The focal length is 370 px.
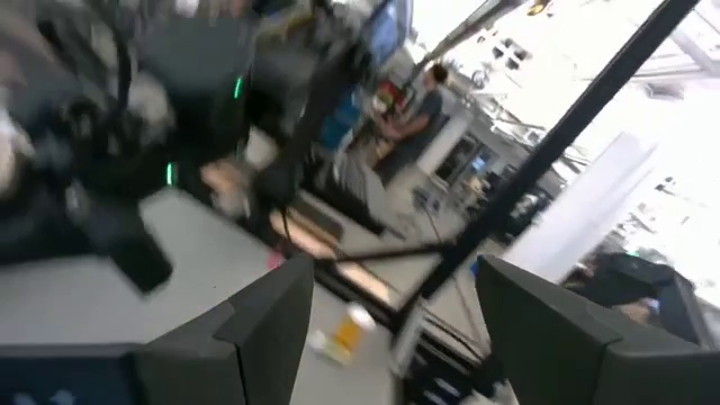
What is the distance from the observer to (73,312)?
37.6 cm

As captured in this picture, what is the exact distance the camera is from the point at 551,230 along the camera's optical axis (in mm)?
3083

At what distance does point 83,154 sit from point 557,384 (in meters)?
0.267

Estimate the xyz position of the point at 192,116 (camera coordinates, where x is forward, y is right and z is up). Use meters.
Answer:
(0.246, -0.116, 0.061)

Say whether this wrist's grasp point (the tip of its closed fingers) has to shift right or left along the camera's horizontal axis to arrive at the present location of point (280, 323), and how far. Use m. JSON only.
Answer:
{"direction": "left", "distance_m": 0.027}

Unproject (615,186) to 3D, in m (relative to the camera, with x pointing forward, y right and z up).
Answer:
(2.894, 2.027, 0.164)

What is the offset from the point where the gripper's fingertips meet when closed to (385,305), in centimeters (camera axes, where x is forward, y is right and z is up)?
(69.8, 3.9, -20.0)

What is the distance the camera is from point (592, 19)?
3.306 m

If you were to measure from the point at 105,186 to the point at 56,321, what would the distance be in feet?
0.743

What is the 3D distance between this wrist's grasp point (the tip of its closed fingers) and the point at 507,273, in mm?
33

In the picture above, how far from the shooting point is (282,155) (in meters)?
0.652

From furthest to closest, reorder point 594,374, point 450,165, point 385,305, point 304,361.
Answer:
point 450,165 > point 385,305 > point 304,361 > point 594,374

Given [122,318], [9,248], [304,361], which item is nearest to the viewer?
[9,248]

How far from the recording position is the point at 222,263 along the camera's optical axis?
0.598 metres

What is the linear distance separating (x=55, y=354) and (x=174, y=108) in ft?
0.781

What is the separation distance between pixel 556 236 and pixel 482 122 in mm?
1802

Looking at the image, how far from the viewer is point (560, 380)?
68mm

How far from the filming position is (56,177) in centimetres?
22.4

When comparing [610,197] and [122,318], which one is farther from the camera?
[610,197]

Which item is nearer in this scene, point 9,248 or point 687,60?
point 9,248

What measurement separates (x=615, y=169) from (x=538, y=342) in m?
3.462

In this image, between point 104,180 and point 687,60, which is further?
point 687,60

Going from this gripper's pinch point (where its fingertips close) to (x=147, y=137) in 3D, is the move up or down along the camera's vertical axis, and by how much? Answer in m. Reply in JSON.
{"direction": "up", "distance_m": 0.065}

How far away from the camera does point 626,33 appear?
10.862ft

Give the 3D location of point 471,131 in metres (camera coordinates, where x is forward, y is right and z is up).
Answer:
(4.383, 1.310, 0.910)

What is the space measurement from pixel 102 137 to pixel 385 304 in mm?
677

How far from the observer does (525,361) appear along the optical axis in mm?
80
